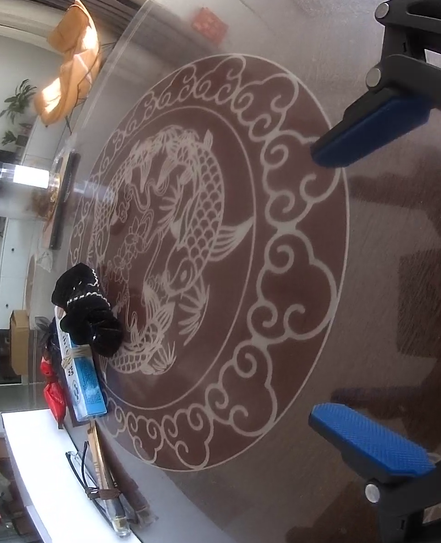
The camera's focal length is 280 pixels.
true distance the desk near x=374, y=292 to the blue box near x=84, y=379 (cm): 26
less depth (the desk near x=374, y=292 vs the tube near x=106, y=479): desk
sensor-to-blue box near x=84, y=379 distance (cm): 24
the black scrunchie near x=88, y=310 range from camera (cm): 21
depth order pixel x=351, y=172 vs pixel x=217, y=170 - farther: pixel x=217, y=170
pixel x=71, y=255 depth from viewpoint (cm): 33
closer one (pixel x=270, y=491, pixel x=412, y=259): pixel x=412, y=259
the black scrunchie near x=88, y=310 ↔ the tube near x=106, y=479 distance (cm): 19
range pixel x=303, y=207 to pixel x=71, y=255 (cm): 31
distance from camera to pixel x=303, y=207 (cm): 13
